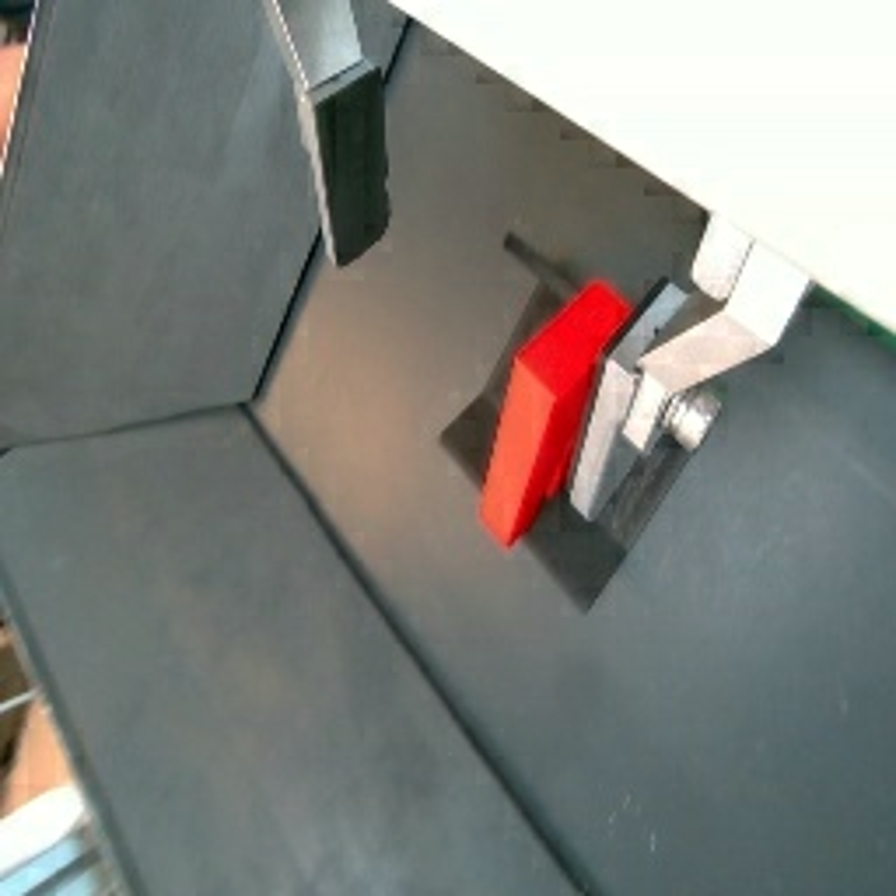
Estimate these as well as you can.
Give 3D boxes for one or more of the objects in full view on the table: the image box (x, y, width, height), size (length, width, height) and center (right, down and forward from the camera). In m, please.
- red block: [480, 284, 154, 262]; [0.112, 0.027, 0.118]; [0.058, -0.010, 0.288] m

